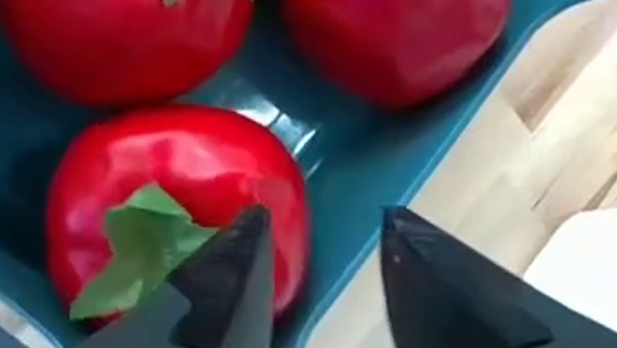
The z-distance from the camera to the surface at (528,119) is 25 centimeters.
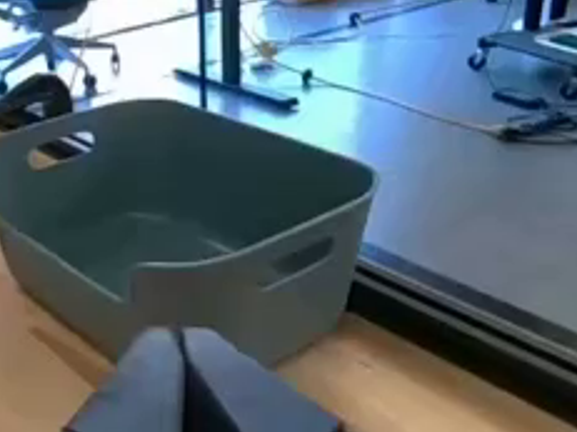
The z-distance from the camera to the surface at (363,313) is 44 centimeters.
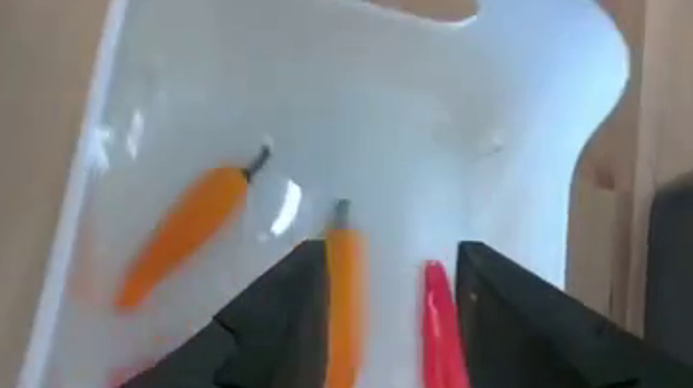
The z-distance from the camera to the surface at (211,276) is 20 centimeters.
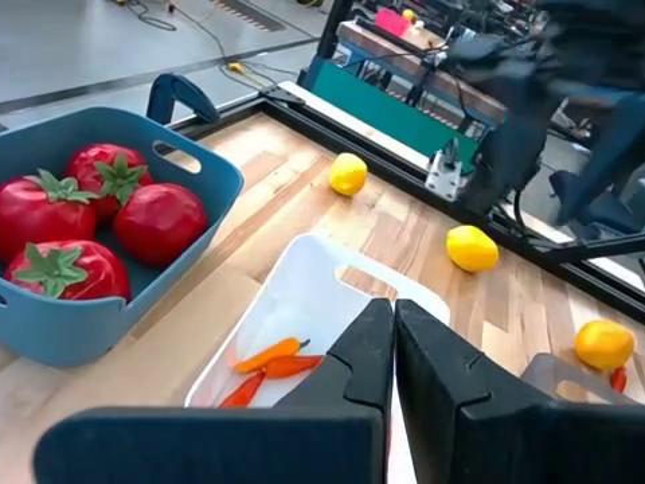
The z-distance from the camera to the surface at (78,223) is 31 centimeters.
